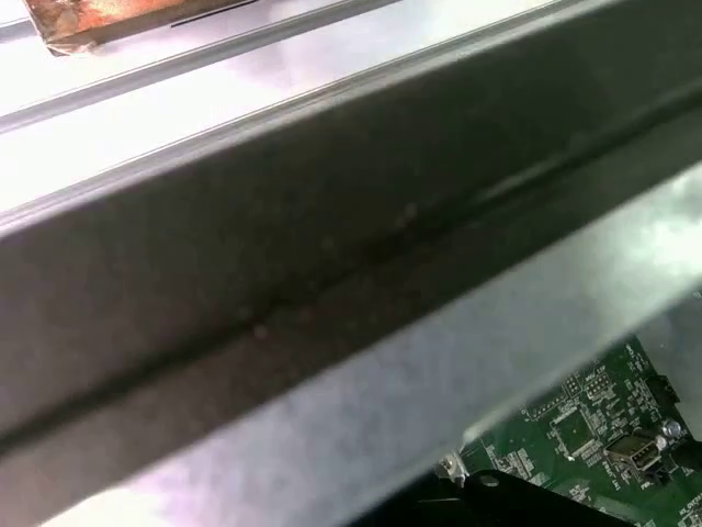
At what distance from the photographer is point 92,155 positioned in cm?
19.1

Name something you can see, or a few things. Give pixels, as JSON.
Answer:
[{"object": "case wall", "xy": [330, 243]}]

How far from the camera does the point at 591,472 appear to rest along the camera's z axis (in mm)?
181

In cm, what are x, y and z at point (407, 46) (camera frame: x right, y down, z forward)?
(3.1, -11.9, 23.1)

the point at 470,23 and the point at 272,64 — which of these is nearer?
the point at 272,64

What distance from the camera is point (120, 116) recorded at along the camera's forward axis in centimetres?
19.6

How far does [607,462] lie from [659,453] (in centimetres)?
2.0

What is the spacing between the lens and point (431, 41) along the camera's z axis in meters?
0.234

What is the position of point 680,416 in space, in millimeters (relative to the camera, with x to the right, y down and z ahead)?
(149, 66, 193)

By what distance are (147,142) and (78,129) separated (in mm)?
30

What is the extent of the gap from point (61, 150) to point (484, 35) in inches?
8.77

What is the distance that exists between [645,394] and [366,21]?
228 mm

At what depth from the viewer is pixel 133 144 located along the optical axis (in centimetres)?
19.5

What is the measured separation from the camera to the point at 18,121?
18.7 centimetres

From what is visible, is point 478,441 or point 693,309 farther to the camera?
point 693,309

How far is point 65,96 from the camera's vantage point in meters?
0.192

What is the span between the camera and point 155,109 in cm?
20.0

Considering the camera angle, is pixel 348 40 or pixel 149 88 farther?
pixel 348 40
